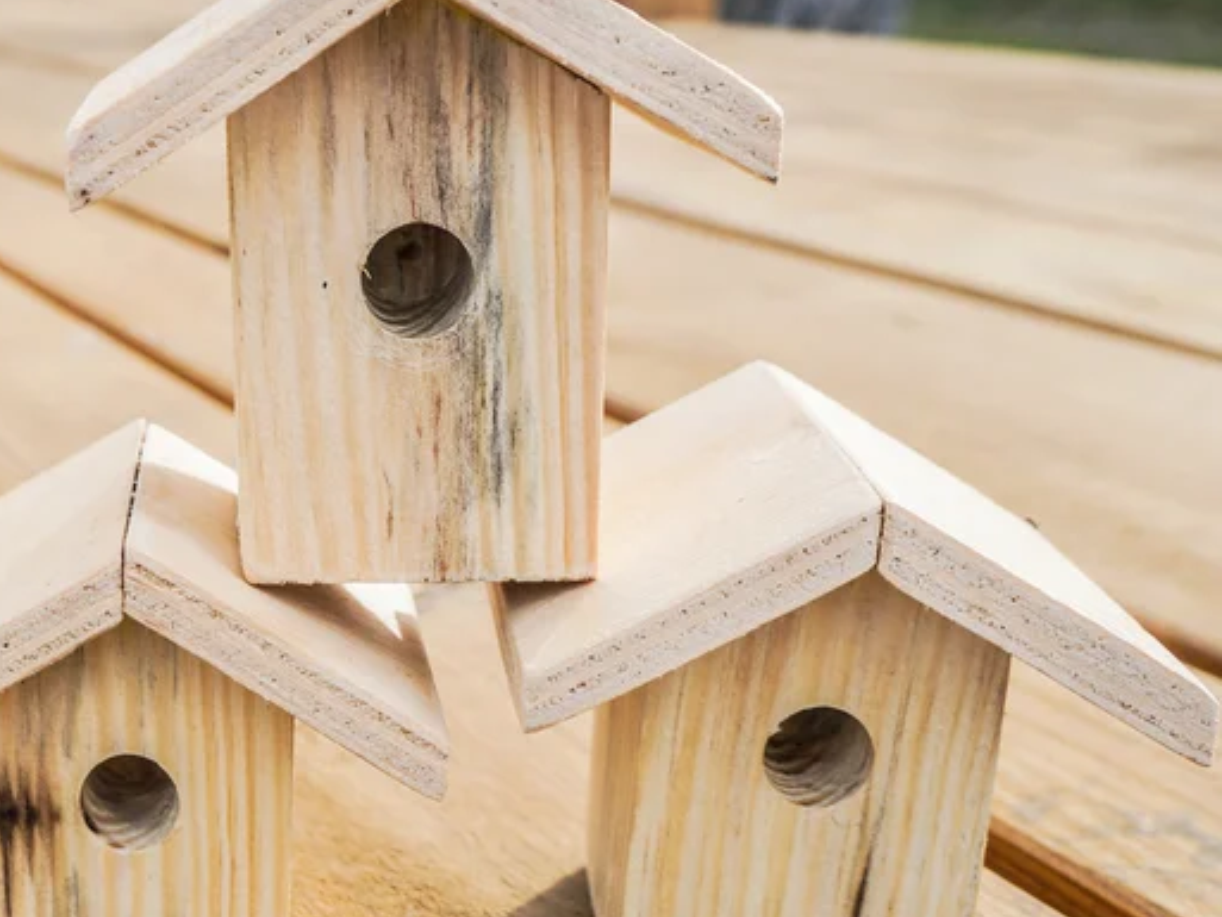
Q: What's the minimum gripper opening that fits around the round hole in wood @ (x=418, y=279)?
A: 0.013 meters
Q: distance camera the round hole in wood @ (x=418, y=279)
(A) 0.357 meters
(B) 0.624 meters
(C) 0.205 meters
(D) 1.090 meters
A: (A)
Q: Compute the depth of the wooden birdhouse @ (x=806, y=708) in camera coordinates.
(A) 0.528 meters
(B) 1.329 meters
(C) 0.838 meters
(D) 0.333 meters
A: (D)
